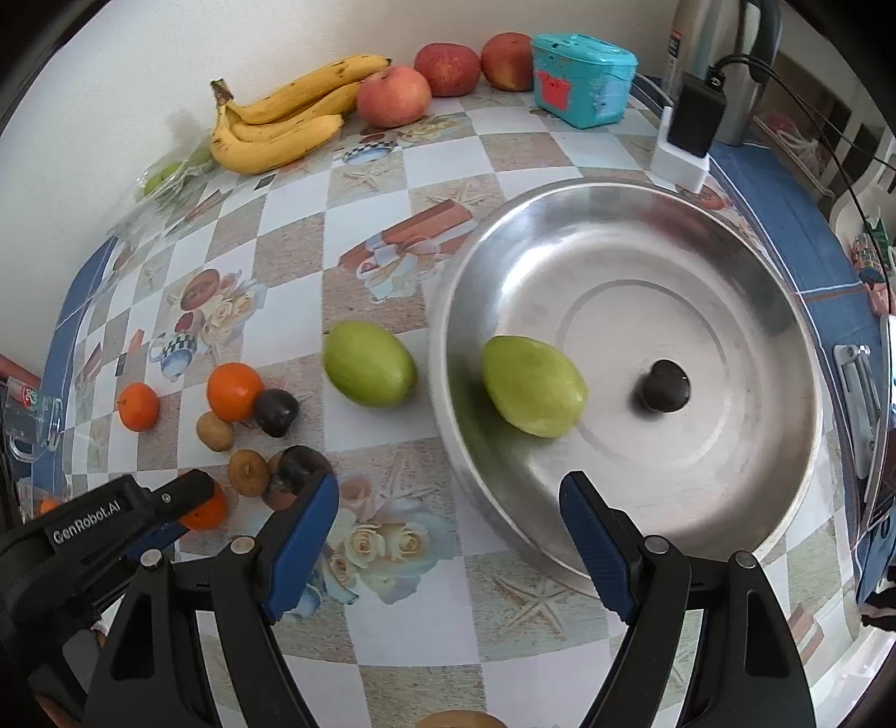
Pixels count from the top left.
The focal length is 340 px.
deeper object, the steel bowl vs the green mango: the steel bowl
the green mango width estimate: 0.050 meters
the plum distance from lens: 0.141 meters
